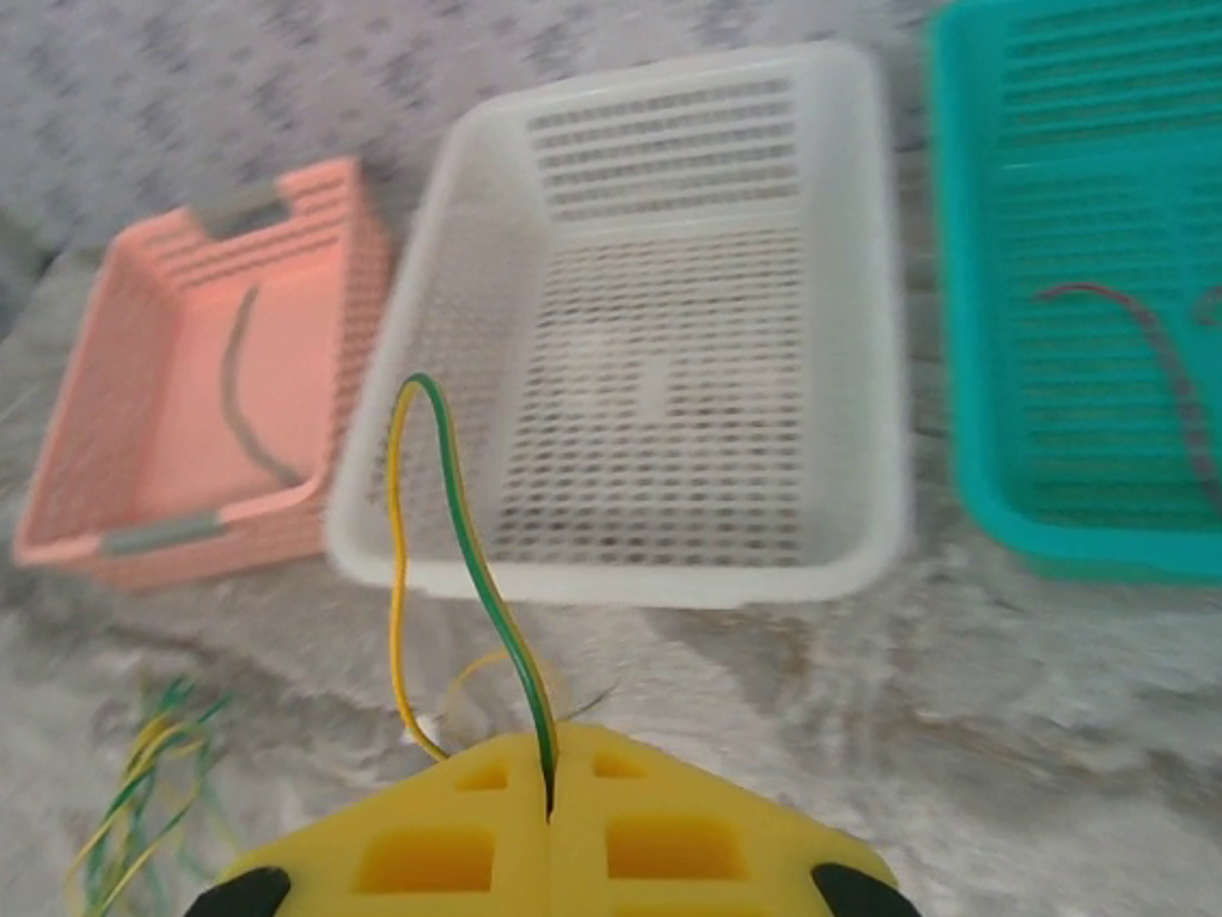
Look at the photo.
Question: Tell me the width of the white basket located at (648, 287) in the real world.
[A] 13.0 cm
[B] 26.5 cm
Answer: [B] 26.5 cm

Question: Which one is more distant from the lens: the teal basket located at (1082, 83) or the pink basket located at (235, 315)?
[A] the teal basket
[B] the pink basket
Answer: [B] the pink basket

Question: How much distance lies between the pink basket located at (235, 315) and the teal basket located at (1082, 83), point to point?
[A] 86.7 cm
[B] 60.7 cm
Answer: [B] 60.7 cm

